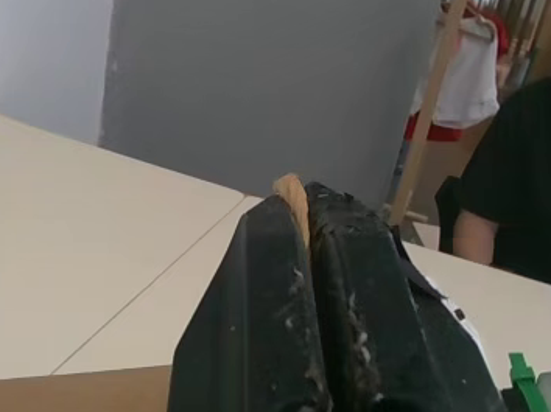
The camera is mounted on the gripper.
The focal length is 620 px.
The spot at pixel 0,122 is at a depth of 75.1 centimeters.
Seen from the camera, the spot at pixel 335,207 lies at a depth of 8.2 centimeters.
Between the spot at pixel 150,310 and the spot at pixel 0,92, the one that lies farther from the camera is the spot at pixel 0,92.
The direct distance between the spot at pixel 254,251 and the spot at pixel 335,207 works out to 1.5 centimeters.
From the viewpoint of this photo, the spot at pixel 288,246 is 7.4 centimeters away.
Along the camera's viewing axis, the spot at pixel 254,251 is 7.3 centimeters out.
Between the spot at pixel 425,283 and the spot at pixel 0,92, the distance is 85.8 centimeters.
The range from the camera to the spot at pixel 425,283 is 7.2 centimeters.
